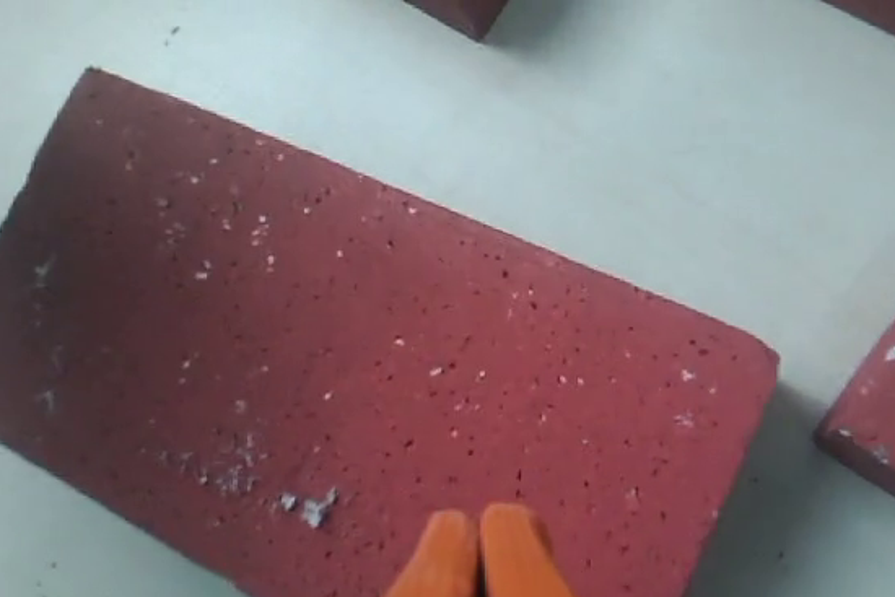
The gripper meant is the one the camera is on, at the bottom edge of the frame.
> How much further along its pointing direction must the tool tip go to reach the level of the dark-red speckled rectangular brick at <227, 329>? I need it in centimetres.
11.9 centimetres
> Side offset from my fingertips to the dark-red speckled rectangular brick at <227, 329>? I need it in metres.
left by 0.073 metres
